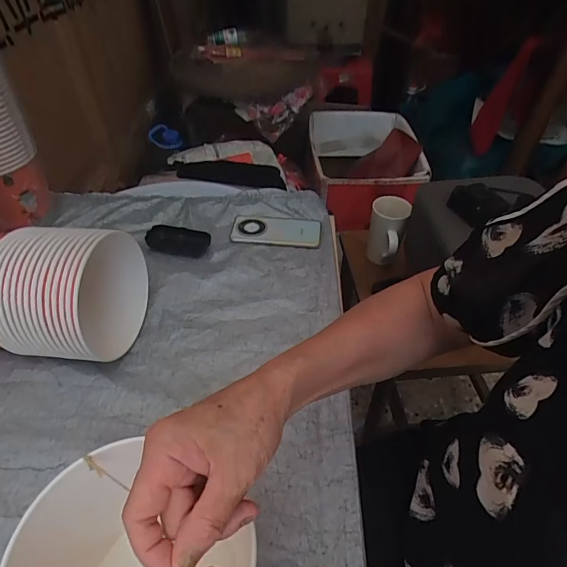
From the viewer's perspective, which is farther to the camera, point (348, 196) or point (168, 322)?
point (348, 196)

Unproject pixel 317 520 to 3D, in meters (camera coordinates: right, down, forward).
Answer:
(0.035, 0.240, 0.411)

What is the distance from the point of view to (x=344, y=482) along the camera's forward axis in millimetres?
436

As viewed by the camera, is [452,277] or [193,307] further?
[193,307]

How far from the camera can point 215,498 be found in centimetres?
24.0

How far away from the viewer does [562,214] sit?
0.28 meters

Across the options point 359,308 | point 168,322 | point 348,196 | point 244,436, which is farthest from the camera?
point 348,196

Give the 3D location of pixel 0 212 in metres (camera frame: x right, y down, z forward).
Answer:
(-0.452, -0.114, 0.645)

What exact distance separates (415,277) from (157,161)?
1.11 m

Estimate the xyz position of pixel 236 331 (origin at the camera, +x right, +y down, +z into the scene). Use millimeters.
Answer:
(-68, 69, 581)

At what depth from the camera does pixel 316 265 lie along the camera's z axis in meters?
0.69

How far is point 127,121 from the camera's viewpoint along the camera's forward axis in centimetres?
125.9

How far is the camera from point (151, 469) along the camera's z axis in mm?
239

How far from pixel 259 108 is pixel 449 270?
3.935 ft

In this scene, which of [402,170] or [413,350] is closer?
[413,350]

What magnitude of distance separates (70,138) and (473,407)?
1.38m

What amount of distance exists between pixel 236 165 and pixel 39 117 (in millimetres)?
513

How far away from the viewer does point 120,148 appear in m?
1.23

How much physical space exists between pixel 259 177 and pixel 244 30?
2.975 ft

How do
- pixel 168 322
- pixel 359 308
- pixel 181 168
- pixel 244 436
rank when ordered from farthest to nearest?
1. pixel 181 168
2. pixel 168 322
3. pixel 359 308
4. pixel 244 436

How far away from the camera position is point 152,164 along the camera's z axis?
130.5 centimetres

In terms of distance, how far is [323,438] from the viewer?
47.1 cm

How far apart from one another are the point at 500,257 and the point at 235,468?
0.837ft
